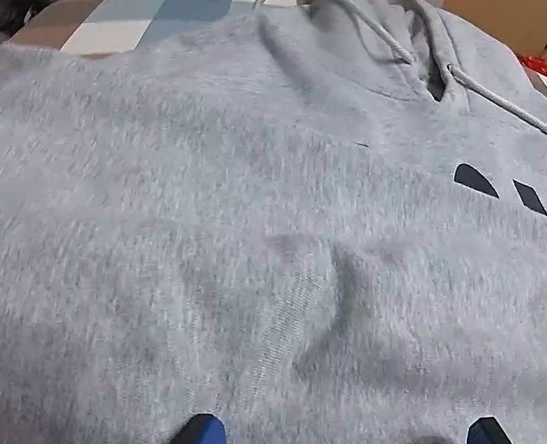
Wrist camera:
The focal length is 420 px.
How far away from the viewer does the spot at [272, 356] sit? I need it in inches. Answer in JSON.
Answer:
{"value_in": 5}
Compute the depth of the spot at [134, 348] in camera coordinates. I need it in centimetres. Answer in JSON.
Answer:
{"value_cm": 11}
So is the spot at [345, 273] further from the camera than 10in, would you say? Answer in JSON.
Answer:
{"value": false}
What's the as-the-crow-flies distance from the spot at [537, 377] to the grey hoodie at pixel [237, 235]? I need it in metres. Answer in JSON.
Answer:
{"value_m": 0.12}
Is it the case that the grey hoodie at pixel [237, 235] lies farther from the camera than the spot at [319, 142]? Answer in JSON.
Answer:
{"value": false}
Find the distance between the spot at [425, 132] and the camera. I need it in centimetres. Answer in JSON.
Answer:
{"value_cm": 20}
